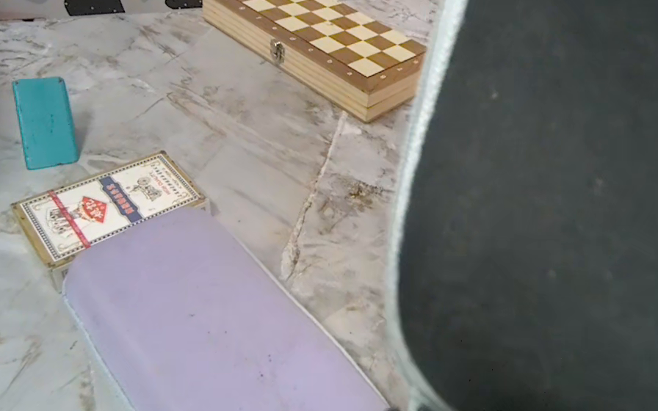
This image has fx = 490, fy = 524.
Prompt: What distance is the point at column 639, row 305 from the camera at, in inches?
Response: In camera coordinates, the point at column 639, row 305 has a depth of 2.5 in.

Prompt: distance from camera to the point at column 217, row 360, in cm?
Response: The depth of the point at column 217, row 360 is 22.4 cm.

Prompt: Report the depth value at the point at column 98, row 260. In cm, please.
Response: The point at column 98, row 260 sits 25.7 cm from the camera.

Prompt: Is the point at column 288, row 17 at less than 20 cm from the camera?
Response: No

